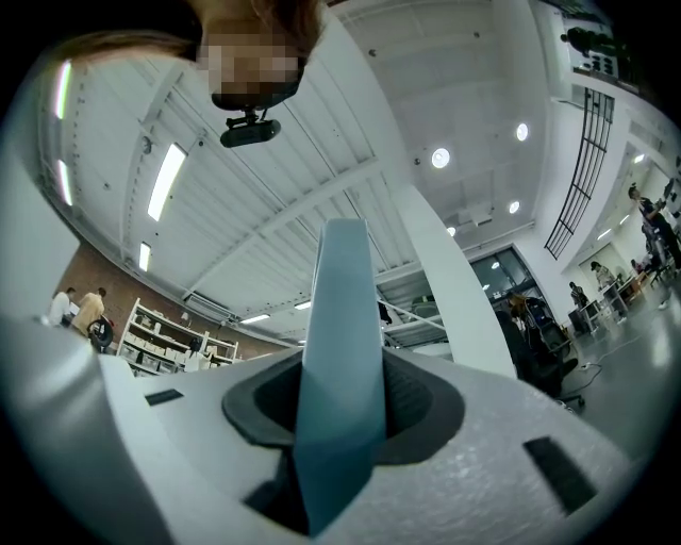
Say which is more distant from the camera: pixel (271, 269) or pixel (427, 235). pixel (271, 269)
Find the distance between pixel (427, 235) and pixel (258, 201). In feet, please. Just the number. 6.3
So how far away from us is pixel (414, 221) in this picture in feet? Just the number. 4.0
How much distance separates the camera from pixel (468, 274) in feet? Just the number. 2.6
